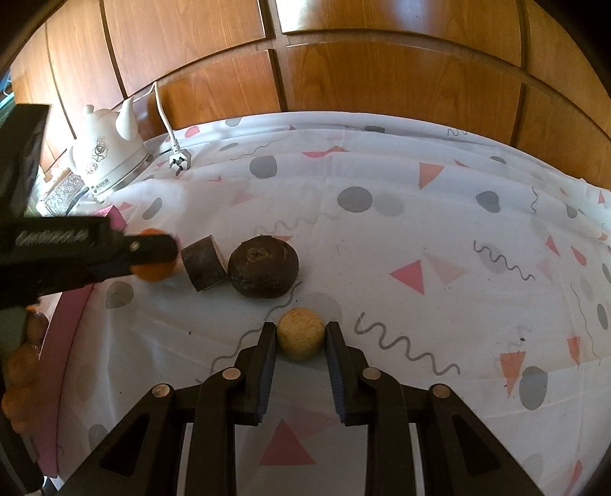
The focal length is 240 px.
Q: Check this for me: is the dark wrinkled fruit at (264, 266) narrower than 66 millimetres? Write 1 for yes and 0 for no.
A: 1
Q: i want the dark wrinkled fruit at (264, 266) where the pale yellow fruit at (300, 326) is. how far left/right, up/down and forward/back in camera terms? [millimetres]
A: right by 21 millimetres, down by 29 millimetres, back by 22 millimetres
